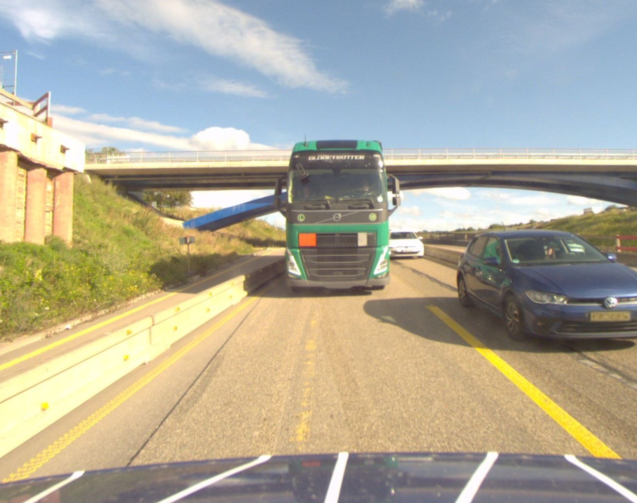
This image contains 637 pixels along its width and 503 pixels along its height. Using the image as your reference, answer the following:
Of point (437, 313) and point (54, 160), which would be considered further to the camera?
point (54, 160)

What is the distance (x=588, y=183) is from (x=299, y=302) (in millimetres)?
42142

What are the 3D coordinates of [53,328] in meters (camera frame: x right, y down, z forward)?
(-4.36, 1.28, 7.70)

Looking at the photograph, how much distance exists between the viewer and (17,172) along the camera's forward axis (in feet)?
49.6

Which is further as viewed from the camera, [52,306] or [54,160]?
[54,160]

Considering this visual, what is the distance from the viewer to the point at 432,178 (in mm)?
41469

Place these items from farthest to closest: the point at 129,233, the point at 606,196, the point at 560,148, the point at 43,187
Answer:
the point at 606,196 → the point at 560,148 → the point at 129,233 → the point at 43,187

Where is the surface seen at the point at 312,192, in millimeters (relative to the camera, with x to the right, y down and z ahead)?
(-113, -1592, 11859)

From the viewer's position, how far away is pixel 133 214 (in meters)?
26.4

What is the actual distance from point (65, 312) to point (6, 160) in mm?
8716

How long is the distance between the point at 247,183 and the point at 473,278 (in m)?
41.1

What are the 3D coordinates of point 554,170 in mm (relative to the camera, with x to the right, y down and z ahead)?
(22613, -7749, 40324)

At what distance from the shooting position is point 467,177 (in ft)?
136

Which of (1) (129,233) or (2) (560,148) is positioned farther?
(2) (560,148)

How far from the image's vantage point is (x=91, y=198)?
2520cm

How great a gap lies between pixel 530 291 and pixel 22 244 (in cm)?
1487

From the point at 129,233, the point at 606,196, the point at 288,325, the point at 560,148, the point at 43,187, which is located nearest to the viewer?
the point at 288,325

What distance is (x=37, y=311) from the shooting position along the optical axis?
8289 millimetres

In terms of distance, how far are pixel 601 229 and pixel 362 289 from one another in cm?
7629

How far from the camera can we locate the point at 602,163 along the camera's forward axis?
3822 cm

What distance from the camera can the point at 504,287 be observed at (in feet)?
20.5

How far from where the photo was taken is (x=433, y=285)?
40.5 ft

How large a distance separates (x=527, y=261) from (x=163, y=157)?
3799cm
